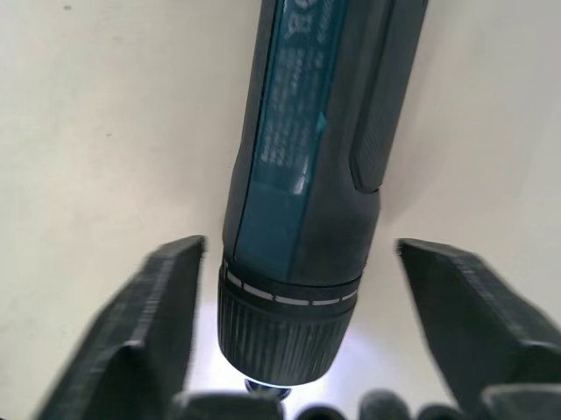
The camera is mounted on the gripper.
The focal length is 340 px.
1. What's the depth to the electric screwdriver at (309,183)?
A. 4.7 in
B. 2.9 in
B
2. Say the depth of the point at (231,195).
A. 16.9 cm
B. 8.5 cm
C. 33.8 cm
B
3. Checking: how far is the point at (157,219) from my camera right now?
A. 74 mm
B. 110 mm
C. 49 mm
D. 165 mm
B
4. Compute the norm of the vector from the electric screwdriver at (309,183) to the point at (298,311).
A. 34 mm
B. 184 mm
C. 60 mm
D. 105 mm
A
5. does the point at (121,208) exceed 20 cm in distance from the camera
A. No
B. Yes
A
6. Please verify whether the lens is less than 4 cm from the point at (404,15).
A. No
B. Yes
A
